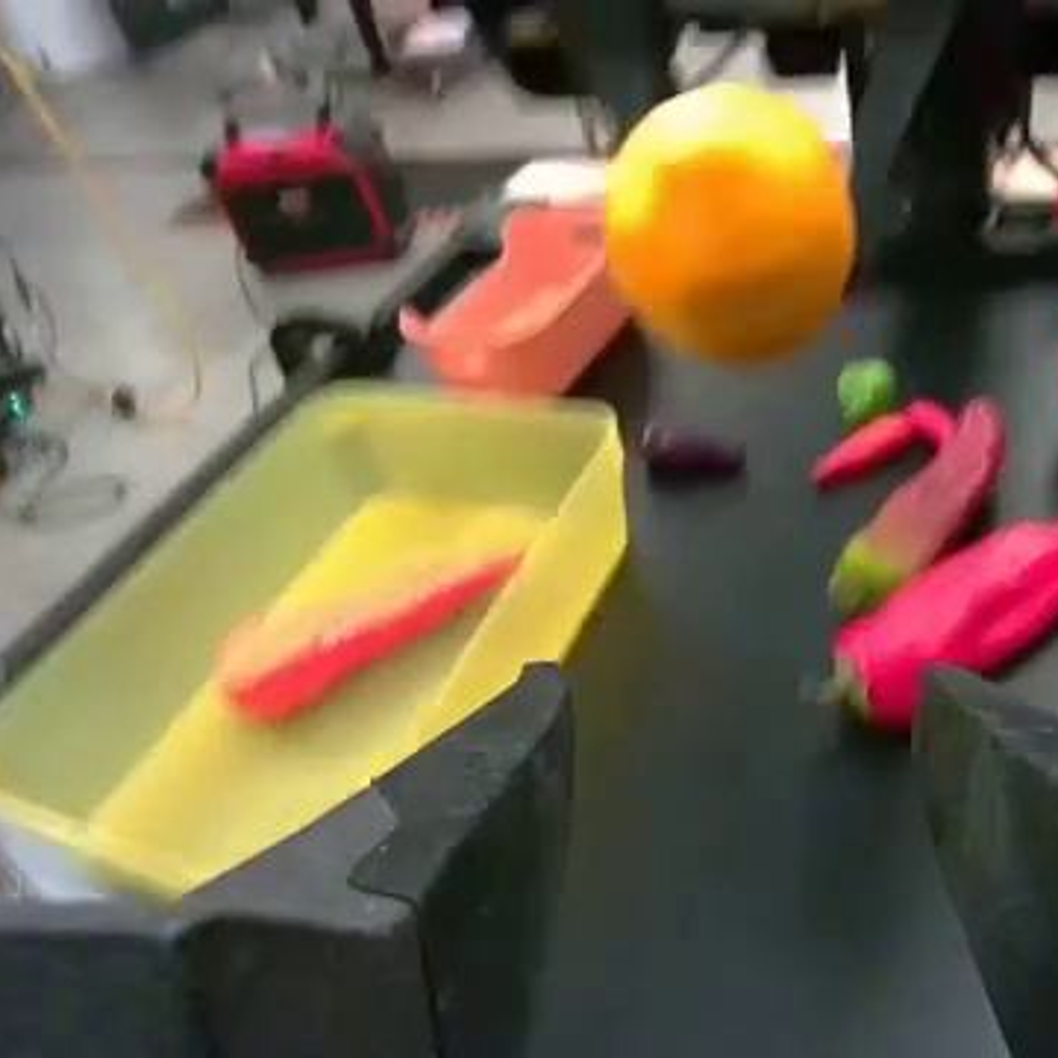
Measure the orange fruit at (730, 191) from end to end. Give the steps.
Physical span ≈ 5.7 cm
Edges: (730, 83), (730, 362)
Apparent span = 362 − 83 = 279 px
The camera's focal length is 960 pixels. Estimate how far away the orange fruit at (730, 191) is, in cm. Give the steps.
Depth = focal length × physical span / apparent span = 960 × 5.7 / 279 = 19.6 cm
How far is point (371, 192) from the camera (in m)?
2.804
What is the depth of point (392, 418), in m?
0.500
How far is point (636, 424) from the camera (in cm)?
54.7
